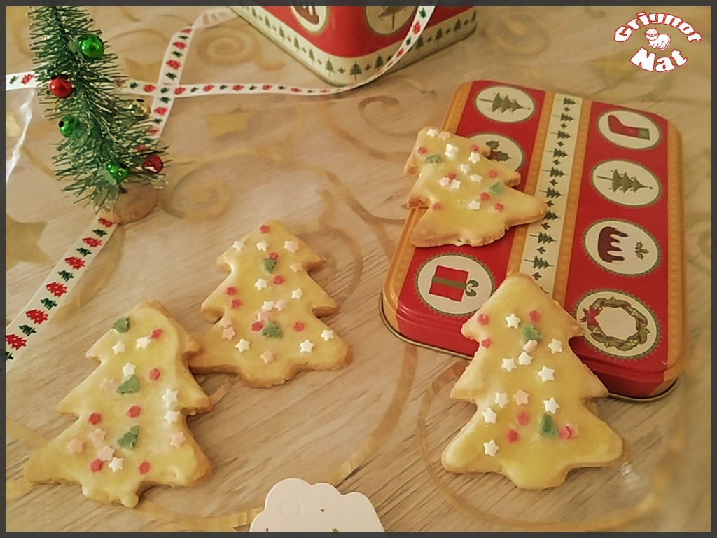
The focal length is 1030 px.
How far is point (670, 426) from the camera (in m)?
0.425
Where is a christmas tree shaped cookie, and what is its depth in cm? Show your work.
Position in the image: (527, 394)
Edges: (512, 275), (540, 488)
Span in pixels = sqrt((540 - 512)^2 + (488 - 275)^2) = 215 px
Actual span ≈ 8.7 cm
Distance from the camera = focal length * actual span / span in pixels = 1030 * 8.7 / 215 = 41.7 cm
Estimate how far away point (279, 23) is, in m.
0.562
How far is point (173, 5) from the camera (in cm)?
60.6
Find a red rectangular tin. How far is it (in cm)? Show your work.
Position in the image: (573, 237)
Edges: (451, 104), (681, 368)
Span in pixels = sqrt((681 - 451)^2 + (368 - 104)^2) = 350 px
Actual span ≈ 15.6 cm
Distance from the camera = focal length * actual span / span in pixels = 1030 * 15.6 / 350 = 45.9 cm
